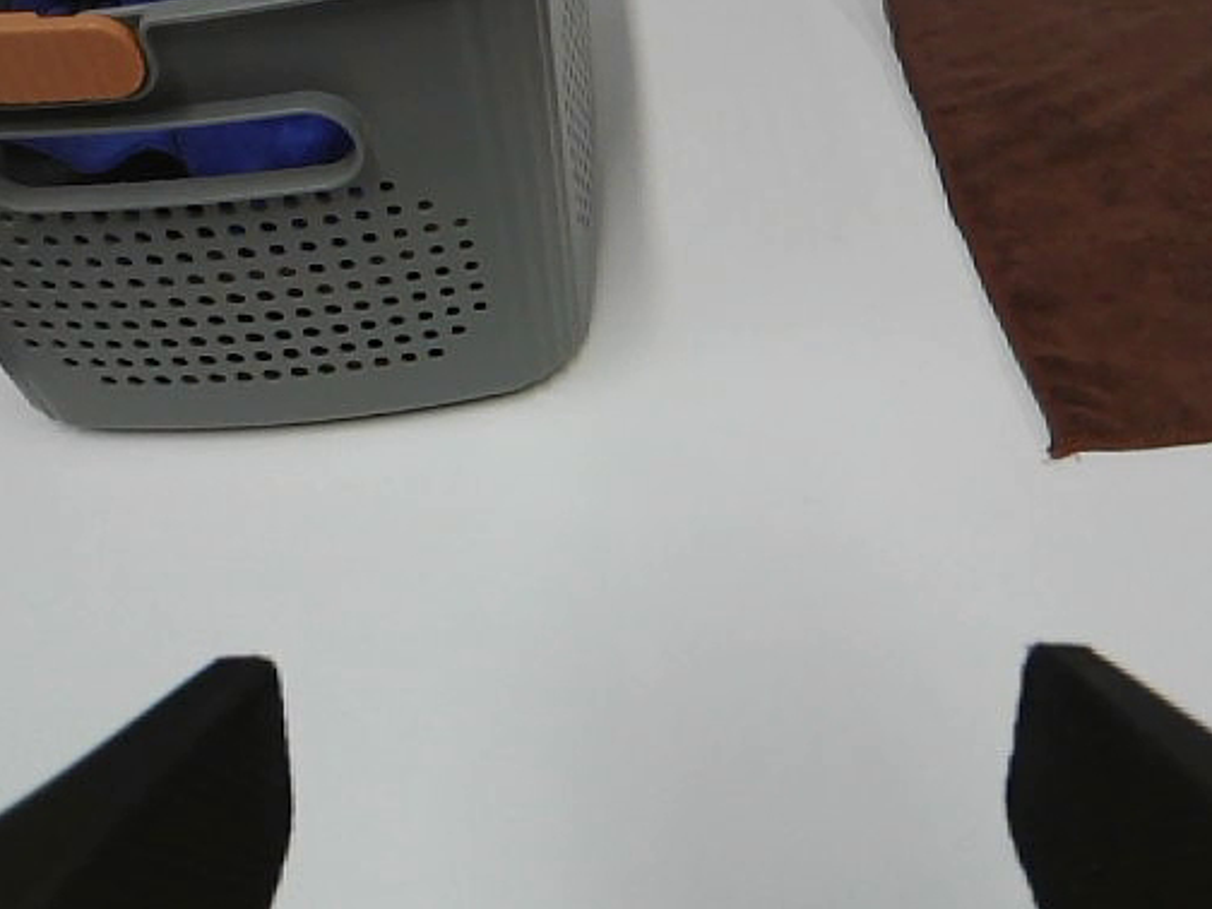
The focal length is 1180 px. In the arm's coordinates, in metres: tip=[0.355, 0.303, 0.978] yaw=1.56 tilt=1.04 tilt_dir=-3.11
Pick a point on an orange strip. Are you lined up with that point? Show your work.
Orange strip: pixel (1, 58)
Spot straight below the gripper: below the image
Offset right in the image ≈ -0.180 m
Offset up in the image ≈ 0.234 m
Image right, in the arm's axes = (cos(yaw), sin(yaw)) = (cos(1.56), sin(1.56)) = (0.011, 1.000)
Image up, in the arm's axes = (-sin(yaw), cos(yaw)) = (-1.000, 0.011)
Move = offset right × image right + offset up × image up = -0.180 × (0.011, 1.000) + 0.234 × (-1.000, 0.011) = (-0.236, -0.177) m
Goal = tip + move = (0.355, 0.303) + (-0.236, -0.177) = (0.119, 0.126) m
Distance to move = √((-0.236)² + (-0.177)²) = 0.295 m
Lined up (within 0.02 m)? 0.295 ≥ 0.02, so no
